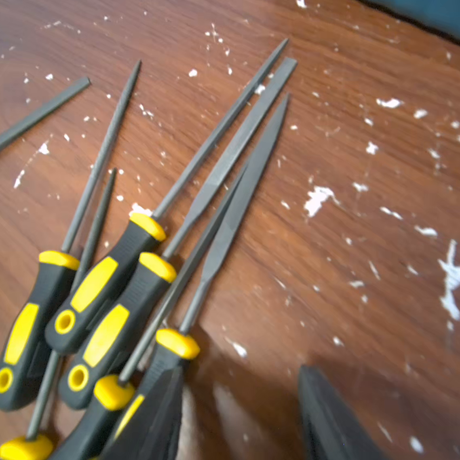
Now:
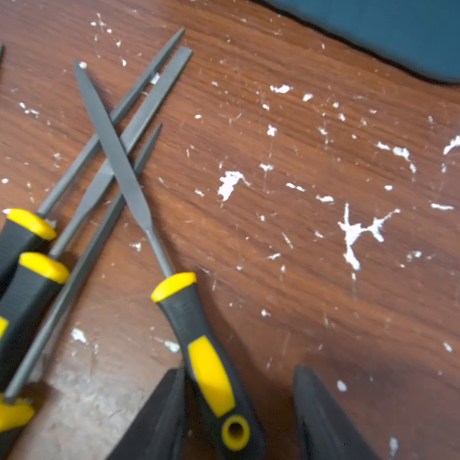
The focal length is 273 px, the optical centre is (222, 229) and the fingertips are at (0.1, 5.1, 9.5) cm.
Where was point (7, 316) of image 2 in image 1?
[129, 307]
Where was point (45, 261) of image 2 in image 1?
[158, 261]
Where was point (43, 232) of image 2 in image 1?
[157, 233]
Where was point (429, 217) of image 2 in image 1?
out of view
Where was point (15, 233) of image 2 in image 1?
[136, 233]
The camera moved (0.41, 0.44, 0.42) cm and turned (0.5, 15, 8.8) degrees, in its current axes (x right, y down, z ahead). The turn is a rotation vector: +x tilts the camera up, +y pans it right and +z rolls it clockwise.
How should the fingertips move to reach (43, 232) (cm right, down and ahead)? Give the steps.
In image 1: (157, 233)
Lens distortion: small, but non-square pixels can throw off triangulation
Depth by eye ≈ 11.0 cm
Right of the camera = (x − centre x) × depth / focal length = (43 − 222) × 11.0 / 273 = -7.2 cm
Down from the camera = (y − centre y) × depth / focal length = (232 − 229) × 11.0 / 273 = 0.1 cm
From the fingertips = (right, down, depth) − fingertips = (-7.2, 0.1, 11.0) − (0.1, 5.1, 9.5) = (-7.3, -5.0, 1.5) cm
Would closing now pinch that exact spot? no
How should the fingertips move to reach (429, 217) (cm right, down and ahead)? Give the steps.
In image 1: out of view, so can't triangulate
Depth by eye ≈ 12.2 cm
Right of the camera = (x − centre x) × depth / focal length = (429 − 222) × 12.2 / 273 = 9.3 cm
Down from the camera = (y − centre y) × depth / focal length = (217 − 229) × 12.2 / 273 = -0.5 cm
From the fingertips = (right, down, depth) − fingertips = (9.3, -0.5, 12.2) − (0.1, 5.1, 9.5) = (9.2, -5.6, 2.7) cm
Would closing now pinch that exact spot? no
